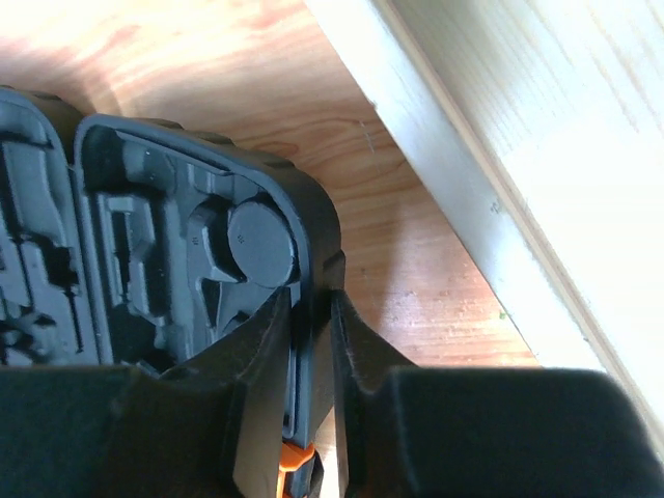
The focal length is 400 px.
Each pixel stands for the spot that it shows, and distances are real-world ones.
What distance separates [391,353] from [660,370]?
148 mm

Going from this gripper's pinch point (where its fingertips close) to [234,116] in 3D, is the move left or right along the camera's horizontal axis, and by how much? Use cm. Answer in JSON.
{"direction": "left", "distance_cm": 3.8}

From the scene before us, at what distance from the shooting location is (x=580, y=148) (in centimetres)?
14.6

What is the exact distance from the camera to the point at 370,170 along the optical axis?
0.18m

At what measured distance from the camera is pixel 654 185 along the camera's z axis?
0.14 meters

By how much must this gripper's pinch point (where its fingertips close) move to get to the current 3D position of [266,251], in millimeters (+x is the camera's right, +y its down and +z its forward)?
(-17, -18, 3)

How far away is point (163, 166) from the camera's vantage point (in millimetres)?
191

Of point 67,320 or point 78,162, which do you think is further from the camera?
point 67,320

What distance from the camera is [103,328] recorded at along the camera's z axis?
0.23 meters

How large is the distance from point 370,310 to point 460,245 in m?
0.06

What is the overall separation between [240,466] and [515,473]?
4.8 cm

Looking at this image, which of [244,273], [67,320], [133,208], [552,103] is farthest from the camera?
[67,320]

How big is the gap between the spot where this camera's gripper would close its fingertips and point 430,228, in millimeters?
65

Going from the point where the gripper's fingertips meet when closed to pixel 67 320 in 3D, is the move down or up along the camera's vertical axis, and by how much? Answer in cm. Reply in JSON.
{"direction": "down", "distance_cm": 2.6}

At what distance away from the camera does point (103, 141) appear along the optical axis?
186 mm

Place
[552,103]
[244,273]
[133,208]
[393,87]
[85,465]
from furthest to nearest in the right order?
[133,208], [244,273], [552,103], [393,87], [85,465]

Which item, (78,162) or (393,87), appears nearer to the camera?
(393,87)

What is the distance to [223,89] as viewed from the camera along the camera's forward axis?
0.19 m

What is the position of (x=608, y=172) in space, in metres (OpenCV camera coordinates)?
(0.102, -0.027, 0.145)

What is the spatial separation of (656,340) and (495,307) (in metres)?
0.06

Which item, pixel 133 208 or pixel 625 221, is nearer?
pixel 625 221

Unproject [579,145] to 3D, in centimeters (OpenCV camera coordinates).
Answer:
(9.1, -3.7, 14.5)

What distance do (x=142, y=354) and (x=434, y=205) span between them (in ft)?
0.63

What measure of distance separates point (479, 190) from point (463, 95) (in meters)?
0.06

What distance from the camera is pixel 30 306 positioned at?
27.0 cm

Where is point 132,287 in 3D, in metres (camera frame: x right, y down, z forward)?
(-0.104, 0.022, 0.212)

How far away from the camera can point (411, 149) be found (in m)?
0.12
